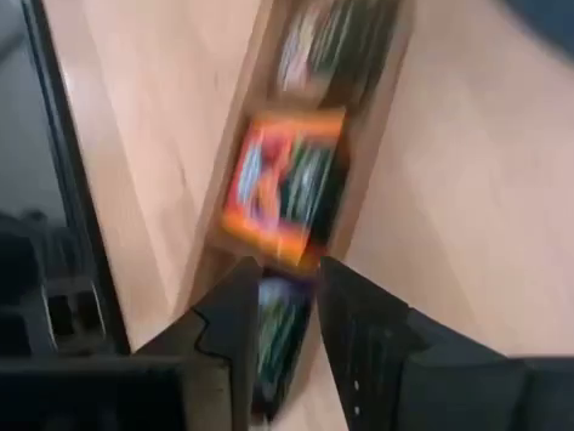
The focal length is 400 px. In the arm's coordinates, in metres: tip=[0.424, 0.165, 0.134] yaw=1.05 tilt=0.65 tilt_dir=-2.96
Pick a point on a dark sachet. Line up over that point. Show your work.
Dark sachet: pixel (282, 346)
Where the gripper would land: (375, 269)
Gap right in the picture ≈ -0.033 m
Gap up in the picture ≈ -0.036 m
Picture right, in the arm's axes = (cos(yaw), sin(yaw)) = (cos(1.05), sin(1.05)) = (0.498, 0.867)
Picture up, in the arm's axes = (-sin(yaw), cos(yaw)) = (-0.867, 0.498)
Move = gap right * picture right + gap up * picture up = -0.033 * (0.498, 0.867) + (-0.036) * (-0.867, 0.498) = (0.015, -0.047) m
Target = tip + move = (0.424, 0.165) + (0.015, -0.047) = (0.439, 0.118) m
Distance to move = sqrt(0.015^2 + (-0.047)^2) = 0.049 m
Lined up already (within 0.02 m)? 0.049 >= 0.02, so no
